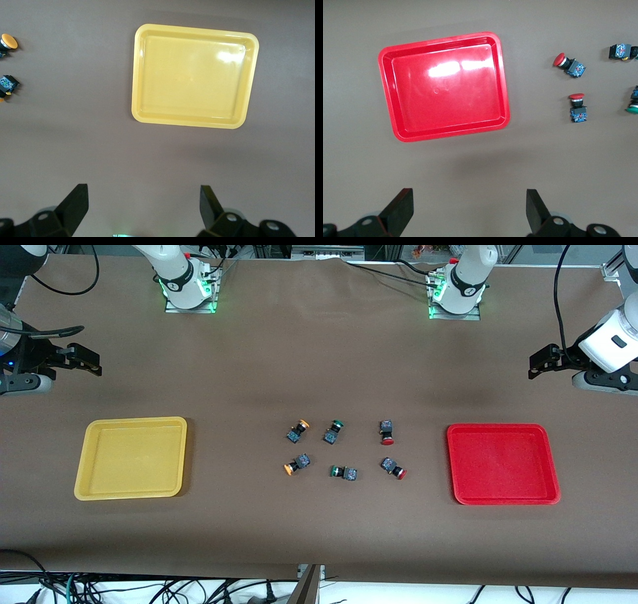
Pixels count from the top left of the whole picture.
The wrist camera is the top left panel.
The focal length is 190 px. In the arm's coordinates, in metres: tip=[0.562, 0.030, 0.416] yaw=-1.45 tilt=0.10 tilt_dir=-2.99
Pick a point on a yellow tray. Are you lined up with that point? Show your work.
Yellow tray: at (194, 74)
Where the gripper would land: (153, 109)
Error right in the image ≈ 0.122 m
Error up in the image ≈ 0.100 m
Image right, in the arm's axes = (cos(yaw), sin(yaw)) = (cos(-1.45), sin(-1.45)) = (0.121, -0.993)
Image up, in the arm's axes = (-sin(yaw), cos(yaw)) = (0.993, 0.121)
Move = error right × image right + error up × image up = 0.122 × (0.121, -0.993) + 0.100 × (0.993, 0.121) = (0.114, -0.109) m
Goal = tip + move = (0.562, 0.030) + (0.114, -0.109) = (0.676, -0.079) m
Length of the move = √(0.114² + (-0.109)²) = 0.158 m
Lined up (within 0.02 m)? 0.158 ≥ 0.02, so no
